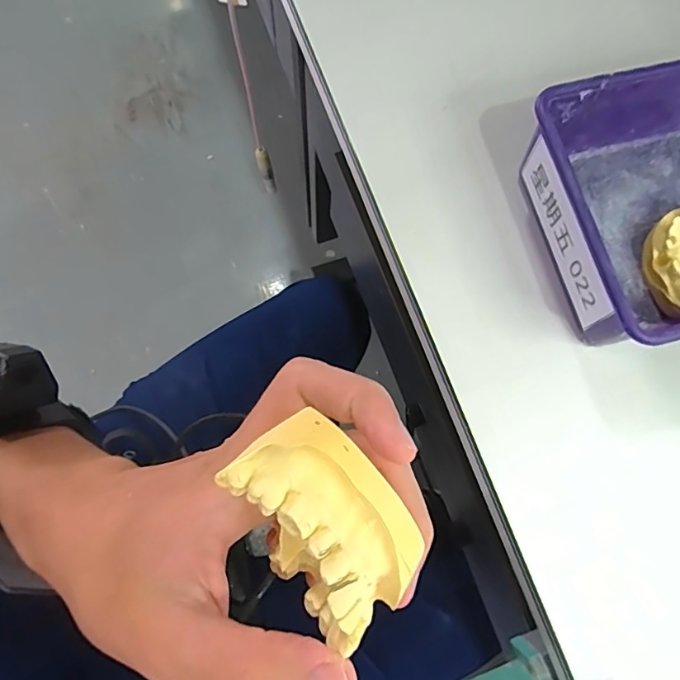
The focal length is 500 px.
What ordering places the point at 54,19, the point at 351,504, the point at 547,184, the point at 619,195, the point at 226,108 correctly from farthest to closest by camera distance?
1. the point at 54,19
2. the point at 226,108
3. the point at 619,195
4. the point at 547,184
5. the point at 351,504

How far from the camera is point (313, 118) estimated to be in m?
0.548

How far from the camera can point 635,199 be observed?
13.37 inches

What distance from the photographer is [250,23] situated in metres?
1.094

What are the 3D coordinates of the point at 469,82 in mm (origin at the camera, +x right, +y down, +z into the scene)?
(95, -187, 363)

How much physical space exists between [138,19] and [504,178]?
1.478m

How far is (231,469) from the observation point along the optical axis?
0.134m

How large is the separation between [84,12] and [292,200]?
32.85 inches

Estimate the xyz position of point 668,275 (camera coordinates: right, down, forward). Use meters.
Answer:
(0.202, -0.040, 0.306)

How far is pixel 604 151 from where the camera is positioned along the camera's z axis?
347 mm

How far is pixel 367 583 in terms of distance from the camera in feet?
0.437

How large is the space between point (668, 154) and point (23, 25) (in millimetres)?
1775

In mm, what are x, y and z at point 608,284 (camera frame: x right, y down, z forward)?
(140, -29, 259)

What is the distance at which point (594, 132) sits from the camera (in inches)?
12.92

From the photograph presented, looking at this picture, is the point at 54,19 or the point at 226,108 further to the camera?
the point at 54,19

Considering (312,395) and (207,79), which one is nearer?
(312,395)

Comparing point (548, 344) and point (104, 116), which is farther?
point (104, 116)

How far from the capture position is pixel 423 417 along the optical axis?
453 millimetres

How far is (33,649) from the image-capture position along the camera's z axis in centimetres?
24.9

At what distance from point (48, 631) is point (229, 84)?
1.297 metres

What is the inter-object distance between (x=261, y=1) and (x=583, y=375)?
67.4 centimetres

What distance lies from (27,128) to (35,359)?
1389mm

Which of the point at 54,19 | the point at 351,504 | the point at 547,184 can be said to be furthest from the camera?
the point at 54,19
